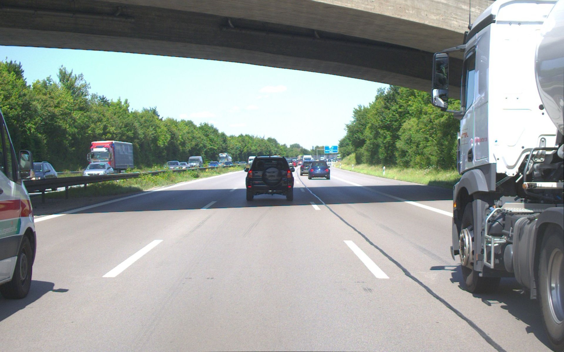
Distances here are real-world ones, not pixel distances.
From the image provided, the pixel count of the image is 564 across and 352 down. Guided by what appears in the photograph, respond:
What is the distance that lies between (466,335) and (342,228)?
42.9ft

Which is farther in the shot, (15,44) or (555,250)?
(15,44)

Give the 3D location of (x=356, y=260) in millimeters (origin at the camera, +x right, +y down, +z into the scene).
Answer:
(1158, 1325, 15219)

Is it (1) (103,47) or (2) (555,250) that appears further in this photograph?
(1) (103,47)

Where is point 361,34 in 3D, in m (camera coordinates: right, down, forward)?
(3.08, -5.17, 37.95)

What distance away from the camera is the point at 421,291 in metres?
11.7

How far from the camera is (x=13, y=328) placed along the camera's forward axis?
889cm

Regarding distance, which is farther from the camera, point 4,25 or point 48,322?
point 4,25

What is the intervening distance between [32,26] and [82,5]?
2.17 m

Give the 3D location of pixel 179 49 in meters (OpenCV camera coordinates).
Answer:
(-4.21, -5.09, 41.95)

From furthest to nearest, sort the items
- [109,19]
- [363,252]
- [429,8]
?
[109,19], [429,8], [363,252]

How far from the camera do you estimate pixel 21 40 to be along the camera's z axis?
38026mm

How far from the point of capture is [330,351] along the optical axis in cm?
802

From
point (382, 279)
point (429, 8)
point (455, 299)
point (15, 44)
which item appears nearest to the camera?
point (455, 299)

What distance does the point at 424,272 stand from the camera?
45.3 feet

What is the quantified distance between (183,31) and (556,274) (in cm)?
3169

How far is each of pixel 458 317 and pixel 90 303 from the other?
3.80m

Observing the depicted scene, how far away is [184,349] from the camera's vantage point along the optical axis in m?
8.03

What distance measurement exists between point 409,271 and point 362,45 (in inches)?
1292

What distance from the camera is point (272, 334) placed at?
28.9 ft

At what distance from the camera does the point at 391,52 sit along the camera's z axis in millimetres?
47441

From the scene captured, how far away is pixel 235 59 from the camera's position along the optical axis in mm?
46343

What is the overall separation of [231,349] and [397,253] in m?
8.57
